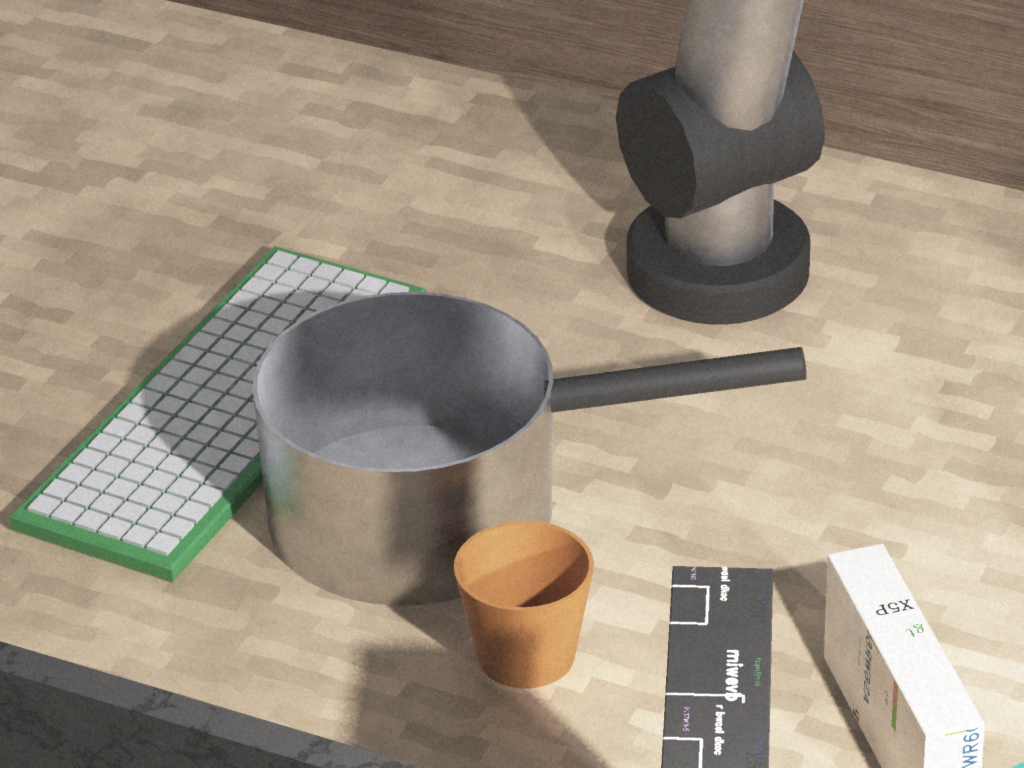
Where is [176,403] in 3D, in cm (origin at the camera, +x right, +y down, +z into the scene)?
(-23.7, 1.4, 253.7)

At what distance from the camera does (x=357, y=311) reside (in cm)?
246.8

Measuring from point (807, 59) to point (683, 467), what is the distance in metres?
1.895

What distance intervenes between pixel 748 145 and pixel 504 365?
0.248 m

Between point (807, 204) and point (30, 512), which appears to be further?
point (807, 204)

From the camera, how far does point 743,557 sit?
7.916 ft

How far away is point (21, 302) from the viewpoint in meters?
2.669

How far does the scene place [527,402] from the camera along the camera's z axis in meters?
2.463

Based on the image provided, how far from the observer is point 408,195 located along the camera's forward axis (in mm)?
2771

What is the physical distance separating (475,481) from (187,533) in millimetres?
220

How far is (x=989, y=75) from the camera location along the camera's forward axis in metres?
4.281

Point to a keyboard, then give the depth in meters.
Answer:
(187,428), 2.513 meters

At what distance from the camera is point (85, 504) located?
8.031 feet

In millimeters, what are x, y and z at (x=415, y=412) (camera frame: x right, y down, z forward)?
(-68, 20, 2525)

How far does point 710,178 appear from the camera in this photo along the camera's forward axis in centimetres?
254.5

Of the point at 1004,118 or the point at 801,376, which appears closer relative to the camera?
the point at 801,376

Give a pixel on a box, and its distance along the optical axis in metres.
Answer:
[895,668], 2.188 metres

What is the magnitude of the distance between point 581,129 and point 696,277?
0.270 meters

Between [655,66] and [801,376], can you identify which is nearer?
[801,376]
